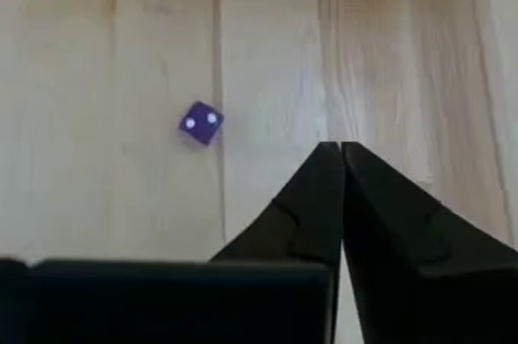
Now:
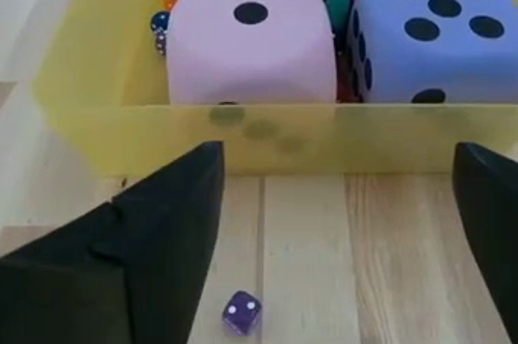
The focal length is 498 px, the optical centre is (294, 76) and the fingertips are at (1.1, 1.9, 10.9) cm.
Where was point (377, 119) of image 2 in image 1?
out of view
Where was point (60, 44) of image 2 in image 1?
out of view
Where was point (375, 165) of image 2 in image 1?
out of view
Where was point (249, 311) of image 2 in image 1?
[210, 125]
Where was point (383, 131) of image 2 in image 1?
out of view
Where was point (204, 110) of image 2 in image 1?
out of view
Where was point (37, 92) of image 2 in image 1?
out of view
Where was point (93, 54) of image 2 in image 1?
out of view
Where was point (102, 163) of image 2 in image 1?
out of view
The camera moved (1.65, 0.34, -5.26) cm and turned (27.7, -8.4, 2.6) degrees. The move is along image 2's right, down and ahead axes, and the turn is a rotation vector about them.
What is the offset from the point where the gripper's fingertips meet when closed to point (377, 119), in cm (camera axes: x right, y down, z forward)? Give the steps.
Match in image 1: out of view, so can't triangulate
Depth ~ 23.6 cm
Right of the camera = (x - centre x) * depth / focal length = (377 - 294) * 23.6 / 498 = 3.9 cm
Down from the camera = (y - centre y) * depth / focal length = (119 - 76) * 23.6 / 498 = 2.0 cm
From the fingertips = (right, down, depth) - fingertips = (3.9, 2.0, 23.6) - (1.1, 1.9, 10.9) = (2.8, 0.1, 12.7) cm
Between the fingers? no
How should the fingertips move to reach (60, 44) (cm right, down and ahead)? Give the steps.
Match in image 1: out of view, so can't triangulate
Depth ~ 25.3 cm
Right of the camera = (x - centre x) * depth / focal length = (60 - 294) * 25.3 / 498 = -11.9 cm
Down from the camera = (y - centre y) * depth / focal length = (44 - 76) * 25.3 / 498 = -1.6 cm
From the fingertips = (right, down, depth) - fingertips = (-11.9, -1.6, 25.3) - (1.1, 1.9, 10.9) = (-13.0, -3.5, 14.4) cm
Between the fingers? no
